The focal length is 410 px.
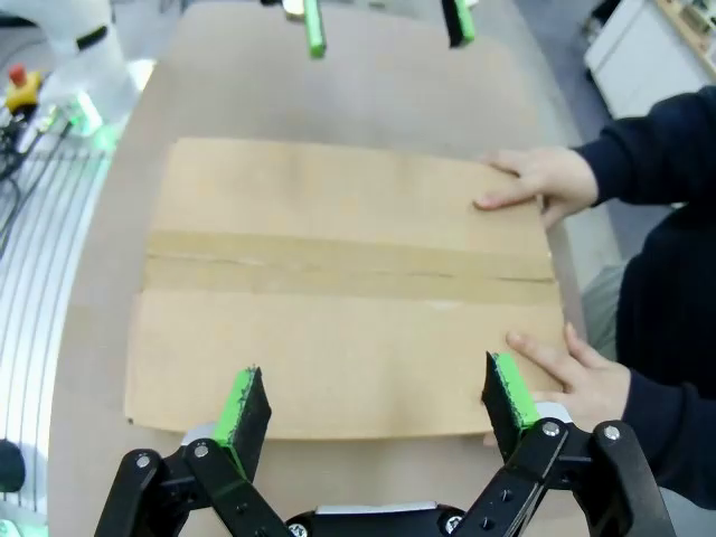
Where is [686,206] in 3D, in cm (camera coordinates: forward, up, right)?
(39.8, 9.0, 41.9)

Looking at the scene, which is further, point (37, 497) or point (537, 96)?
point (537, 96)

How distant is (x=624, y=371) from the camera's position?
0.927 feet

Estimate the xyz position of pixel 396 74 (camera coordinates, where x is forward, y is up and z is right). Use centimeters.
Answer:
(56.5, 30.6, 5.7)

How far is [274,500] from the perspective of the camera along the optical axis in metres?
0.32

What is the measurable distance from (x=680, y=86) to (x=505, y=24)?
1335mm

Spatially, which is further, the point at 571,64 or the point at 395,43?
the point at 571,64

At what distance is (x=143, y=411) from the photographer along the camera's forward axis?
235 millimetres

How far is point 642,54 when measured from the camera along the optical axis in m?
1.67

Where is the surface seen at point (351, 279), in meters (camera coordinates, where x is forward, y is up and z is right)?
(0.299, -0.002, -0.005)

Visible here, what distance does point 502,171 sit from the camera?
0.38m

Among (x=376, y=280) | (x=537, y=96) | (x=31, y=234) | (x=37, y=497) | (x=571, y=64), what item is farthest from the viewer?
(x=571, y=64)

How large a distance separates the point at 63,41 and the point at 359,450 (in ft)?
2.21

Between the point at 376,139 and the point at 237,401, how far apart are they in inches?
17.47

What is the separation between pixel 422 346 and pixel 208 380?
151mm

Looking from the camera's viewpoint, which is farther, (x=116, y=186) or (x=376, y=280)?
(x=116, y=186)

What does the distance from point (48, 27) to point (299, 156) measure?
1.533 feet

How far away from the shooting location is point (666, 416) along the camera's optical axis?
0.25m

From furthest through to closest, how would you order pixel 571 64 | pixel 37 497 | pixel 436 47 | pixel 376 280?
pixel 571 64 > pixel 436 47 > pixel 37 497 > pixel 376 280

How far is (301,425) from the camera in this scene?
25.1cm

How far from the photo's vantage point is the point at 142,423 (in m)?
0.23

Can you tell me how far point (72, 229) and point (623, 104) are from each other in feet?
8.63

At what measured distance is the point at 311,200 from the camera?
32.0 centimetres
